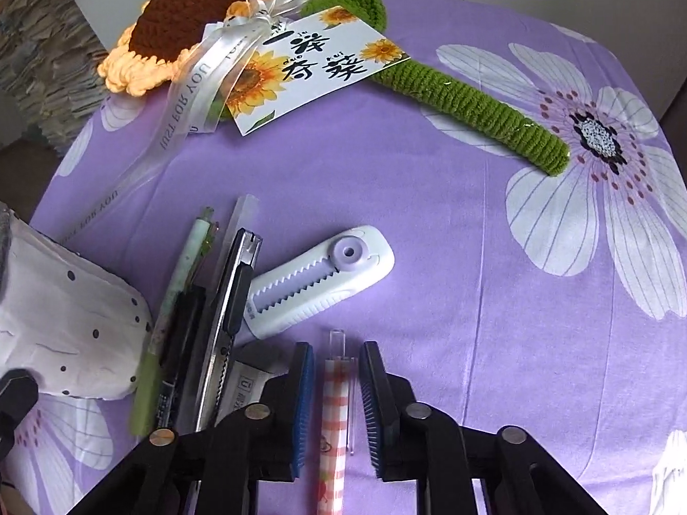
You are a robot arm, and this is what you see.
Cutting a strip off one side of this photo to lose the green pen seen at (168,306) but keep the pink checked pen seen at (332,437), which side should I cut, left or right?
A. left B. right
A.

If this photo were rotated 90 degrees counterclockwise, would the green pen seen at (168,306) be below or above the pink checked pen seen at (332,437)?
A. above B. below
B.

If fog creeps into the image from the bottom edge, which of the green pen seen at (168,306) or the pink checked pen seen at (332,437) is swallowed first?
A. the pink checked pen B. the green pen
A.

